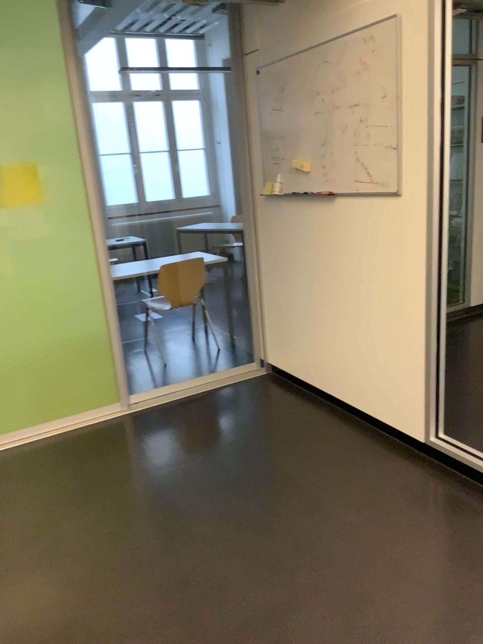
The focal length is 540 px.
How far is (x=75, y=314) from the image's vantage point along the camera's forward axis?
10.8ft

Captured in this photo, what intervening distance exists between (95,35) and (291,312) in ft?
6.66

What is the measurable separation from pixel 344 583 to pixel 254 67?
2.91 meters

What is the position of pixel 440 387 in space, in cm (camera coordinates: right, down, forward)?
(96, 35, 258)

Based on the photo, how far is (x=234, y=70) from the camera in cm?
356

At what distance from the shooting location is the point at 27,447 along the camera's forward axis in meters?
3.11

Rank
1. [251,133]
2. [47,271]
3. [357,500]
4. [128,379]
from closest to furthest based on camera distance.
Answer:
1. [357,500]
2. [47,271]
3. [251,133]
4. [128,379]

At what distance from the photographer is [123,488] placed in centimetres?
263

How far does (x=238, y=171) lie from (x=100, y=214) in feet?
3.42

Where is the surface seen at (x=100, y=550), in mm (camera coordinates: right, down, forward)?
(-573, 968, 2203)

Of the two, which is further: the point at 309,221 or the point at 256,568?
the point at 309,221

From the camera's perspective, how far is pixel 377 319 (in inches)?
110

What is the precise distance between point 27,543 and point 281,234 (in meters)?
2.24

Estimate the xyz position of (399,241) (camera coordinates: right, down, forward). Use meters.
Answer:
(0.75, -0.35, 2.54)

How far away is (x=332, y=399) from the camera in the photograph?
3.31m

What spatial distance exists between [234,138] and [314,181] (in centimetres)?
95

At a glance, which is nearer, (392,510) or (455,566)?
(455,566)

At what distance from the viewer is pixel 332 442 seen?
290 cm

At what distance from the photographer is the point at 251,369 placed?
398 cm

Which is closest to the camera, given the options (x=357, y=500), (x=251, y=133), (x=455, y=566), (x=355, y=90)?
(x=455, y=566)

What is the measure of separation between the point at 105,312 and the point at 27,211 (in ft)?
2.46

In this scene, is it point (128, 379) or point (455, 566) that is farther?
point (128, 379)

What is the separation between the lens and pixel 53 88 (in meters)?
2.98
